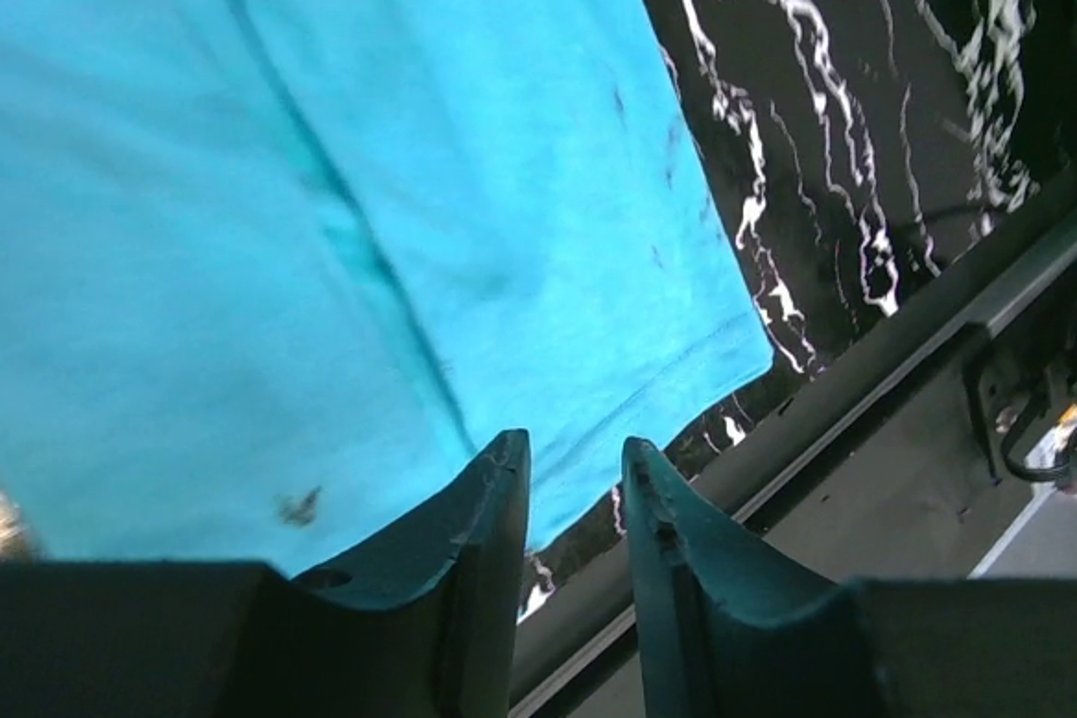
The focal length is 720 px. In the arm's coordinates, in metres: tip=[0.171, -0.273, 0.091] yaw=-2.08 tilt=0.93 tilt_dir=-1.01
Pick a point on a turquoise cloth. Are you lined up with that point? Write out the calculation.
Turquoise cloth: at (351, 198)
Where the gripper would land if it went straight down: (440, 411)
Error right in the picture ≈ -0.025 m
Error up in the picture ≈ 0.059 m
Picture right, in the arm's axes = (cos(yaw), sin(yaw)) = (cos(-2.08), sin(-2.08)) = (-0.487, -0.873)
Picture up, in the arm's axes = (-sin(yaw), cos(yaw)) = (0.873, -0.487)
Move = error right × picture right + error up × picture up = -0.025 × (-0.487, -0.873) + 0.059 × (0.873, -0.487) = (0.064, -0.007) m
Target = tip + move = (0.171, -0.273) + (0.064, -0.007) = (0.235, -0.280) m
Length of the move = √(0.064² + (-0.007)²) = 0.064 m
Lined up (within 0.02 m)? 0.064 ≥ 0.02, so no
